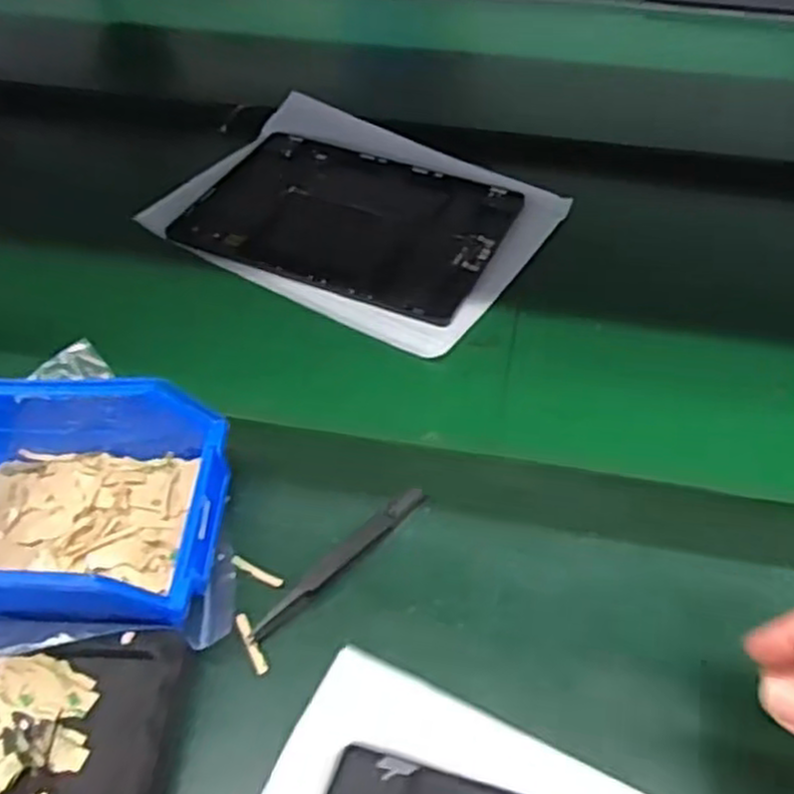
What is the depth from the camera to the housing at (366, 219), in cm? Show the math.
Opposite edges: (208, 190), (488, 265)
Real size across the line of sight ~ 22.6 cm
Apparent size = sqrt((488 - 208)**2 + (265 - 190)**2) = 290 px
Focal length ~ 760 px
Distance = focal length * real size / apparent size = 760 * 22.6 / 290 = 59.2 cm
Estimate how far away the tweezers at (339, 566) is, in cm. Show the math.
Opposite edges: (251, 635), (421, 491)
Real size across the line of sight ~ 11.1 cm
Apparent size = sqrt((421 - 251)**2 + (635 - 491)**2) = 223 px
Distance = focal length * real size / apparent size = 760 * 11.1 / 223 = 37.8 cm
